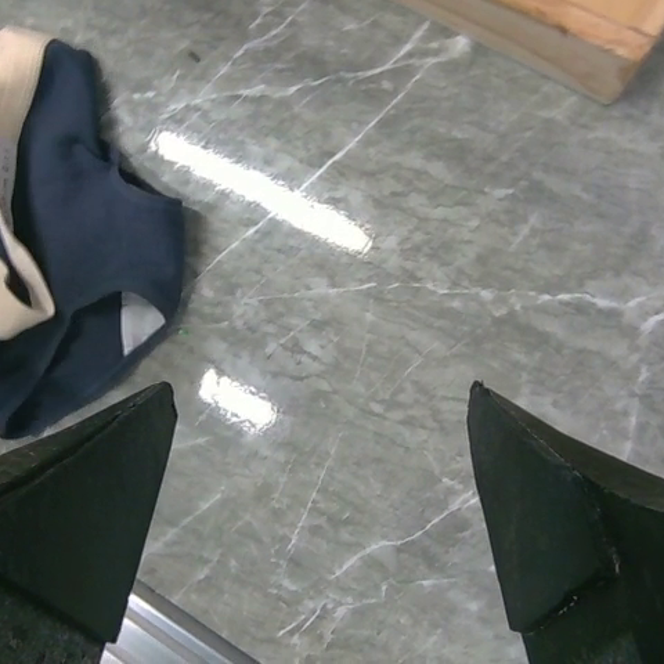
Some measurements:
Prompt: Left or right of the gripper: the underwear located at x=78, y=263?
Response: left

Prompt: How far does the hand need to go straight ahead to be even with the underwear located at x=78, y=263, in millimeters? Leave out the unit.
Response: 205

